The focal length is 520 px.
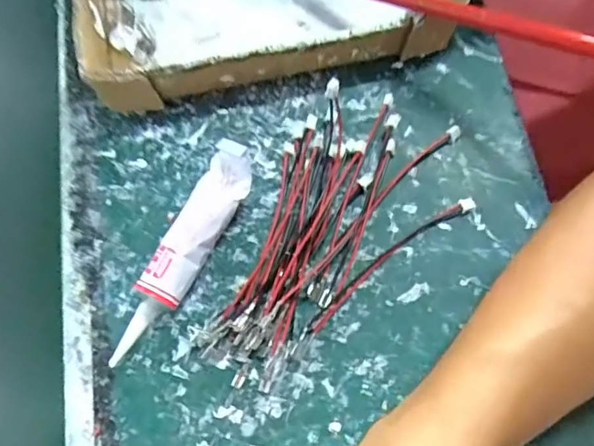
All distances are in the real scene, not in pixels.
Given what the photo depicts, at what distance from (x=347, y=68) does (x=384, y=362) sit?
182mm

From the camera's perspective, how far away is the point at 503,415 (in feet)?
0.674

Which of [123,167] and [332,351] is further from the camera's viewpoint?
[123,167]

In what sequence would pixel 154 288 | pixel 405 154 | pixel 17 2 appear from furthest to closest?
pixel 17 2 → pixel 405 154 → pixel 154 288

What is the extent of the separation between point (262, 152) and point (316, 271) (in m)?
0.083

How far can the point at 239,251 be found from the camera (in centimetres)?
30.2

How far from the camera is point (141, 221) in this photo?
0.312 meters

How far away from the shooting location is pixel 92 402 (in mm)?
285

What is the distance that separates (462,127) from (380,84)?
5.8cm

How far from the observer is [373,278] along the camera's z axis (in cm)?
29.2

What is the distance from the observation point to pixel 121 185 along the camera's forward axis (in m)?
0.321

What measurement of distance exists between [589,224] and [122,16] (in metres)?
0.315

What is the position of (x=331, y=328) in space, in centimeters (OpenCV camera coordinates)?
(1.9, 5.8, 28.6)

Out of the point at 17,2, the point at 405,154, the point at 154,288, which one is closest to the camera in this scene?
the point at 154,288

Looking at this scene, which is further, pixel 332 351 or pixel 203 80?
pixel 203 80

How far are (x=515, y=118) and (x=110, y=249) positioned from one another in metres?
0.257

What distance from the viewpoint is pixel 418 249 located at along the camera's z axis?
0.968 ft

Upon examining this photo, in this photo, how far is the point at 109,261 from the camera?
1.008 ft

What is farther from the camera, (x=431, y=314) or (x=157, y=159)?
(x=157, y=159)

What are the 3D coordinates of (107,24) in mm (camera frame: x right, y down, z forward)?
(-129, -135, 356)

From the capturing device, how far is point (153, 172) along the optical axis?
1.057 ft

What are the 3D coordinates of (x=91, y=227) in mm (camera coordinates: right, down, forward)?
(-124, 3, 315)

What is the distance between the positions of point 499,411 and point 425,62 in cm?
21.7
